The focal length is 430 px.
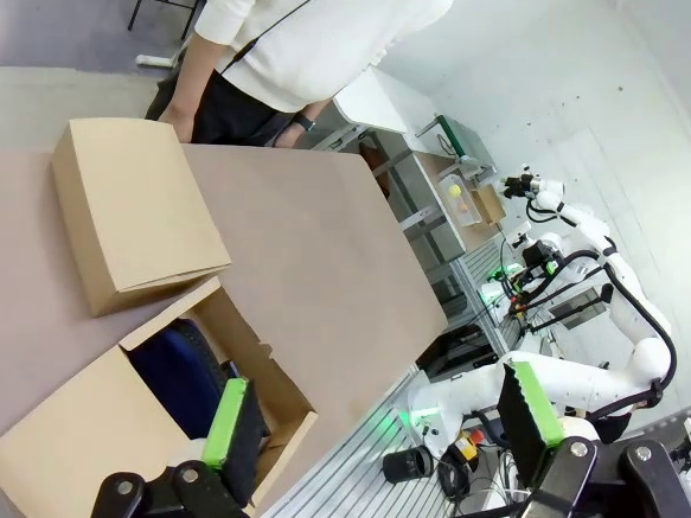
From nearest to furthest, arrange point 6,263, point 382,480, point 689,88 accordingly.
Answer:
point 6,263 → point 382,480 → point 689,88

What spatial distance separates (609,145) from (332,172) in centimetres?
271.5

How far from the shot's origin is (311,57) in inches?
30.20

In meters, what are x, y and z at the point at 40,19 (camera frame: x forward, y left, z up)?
(1.439, 1.456, 1.151)

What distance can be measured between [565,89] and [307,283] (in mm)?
3017

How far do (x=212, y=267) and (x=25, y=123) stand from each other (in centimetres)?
139.4

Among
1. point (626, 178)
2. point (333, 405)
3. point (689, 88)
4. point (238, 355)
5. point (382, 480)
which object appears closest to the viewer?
point (238, 355)

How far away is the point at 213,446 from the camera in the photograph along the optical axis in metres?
0.10

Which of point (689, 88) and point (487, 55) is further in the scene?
point (487, 55)

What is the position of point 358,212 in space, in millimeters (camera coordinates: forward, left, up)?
(1121, -34, 121)

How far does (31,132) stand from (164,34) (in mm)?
1166

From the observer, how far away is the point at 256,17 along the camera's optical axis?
68.5cm

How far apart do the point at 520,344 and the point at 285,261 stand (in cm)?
180.9

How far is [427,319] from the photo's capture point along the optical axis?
1.16m

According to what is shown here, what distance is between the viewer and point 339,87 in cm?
88.3

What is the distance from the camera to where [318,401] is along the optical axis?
715 mm

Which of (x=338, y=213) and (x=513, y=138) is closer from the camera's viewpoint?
(x=338, y=213)

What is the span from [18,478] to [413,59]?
314.8 cm

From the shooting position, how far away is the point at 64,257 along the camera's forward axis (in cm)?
46.5

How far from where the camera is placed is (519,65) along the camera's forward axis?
9.813 ft

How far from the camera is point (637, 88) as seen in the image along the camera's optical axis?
2545 millimetres

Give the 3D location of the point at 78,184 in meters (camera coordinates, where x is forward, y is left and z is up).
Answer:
(0.441, 0.319, 0.091)

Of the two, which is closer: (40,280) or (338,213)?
(40,280)
